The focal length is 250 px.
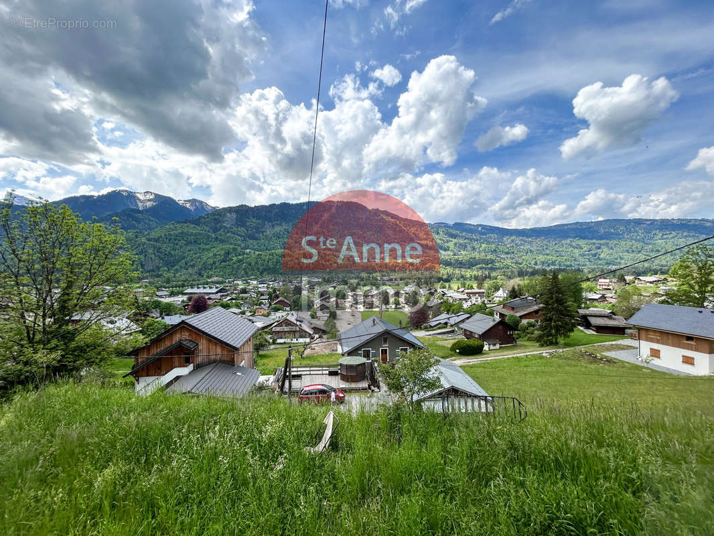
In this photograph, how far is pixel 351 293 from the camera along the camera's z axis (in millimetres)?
65312

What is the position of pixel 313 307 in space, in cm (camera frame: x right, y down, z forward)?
(-1118, 1014, 6544)

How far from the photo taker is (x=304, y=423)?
3.59 meters

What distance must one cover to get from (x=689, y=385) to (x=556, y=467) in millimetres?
26115

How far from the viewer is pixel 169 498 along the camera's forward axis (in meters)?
2.22

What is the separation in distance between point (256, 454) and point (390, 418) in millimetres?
1828

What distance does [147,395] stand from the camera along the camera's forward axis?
16.2 feet

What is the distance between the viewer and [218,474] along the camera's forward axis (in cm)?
254

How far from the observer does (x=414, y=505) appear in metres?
2.04

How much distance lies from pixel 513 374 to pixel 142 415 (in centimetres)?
2664

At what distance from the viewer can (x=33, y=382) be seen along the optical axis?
253 inches

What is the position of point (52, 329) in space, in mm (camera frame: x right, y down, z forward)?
(-13300, 2678, 11047)

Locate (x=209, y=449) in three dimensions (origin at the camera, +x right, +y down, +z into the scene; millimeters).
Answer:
(-1638, 2026, 2816)

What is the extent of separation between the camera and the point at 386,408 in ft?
12.9

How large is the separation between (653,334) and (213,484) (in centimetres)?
3505

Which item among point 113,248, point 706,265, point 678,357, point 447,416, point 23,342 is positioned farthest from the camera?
point 706,265

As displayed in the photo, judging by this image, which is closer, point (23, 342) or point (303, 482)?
point (303, 482)

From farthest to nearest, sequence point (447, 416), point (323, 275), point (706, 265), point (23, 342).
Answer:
point (323, 275) > point (706, 265) > point (23, 342) > point (447, 416)

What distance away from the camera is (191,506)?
86.0 inches

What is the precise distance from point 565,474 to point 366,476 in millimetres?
1835

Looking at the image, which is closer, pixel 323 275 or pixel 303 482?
pixel 303 482

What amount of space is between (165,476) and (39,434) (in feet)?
7.13
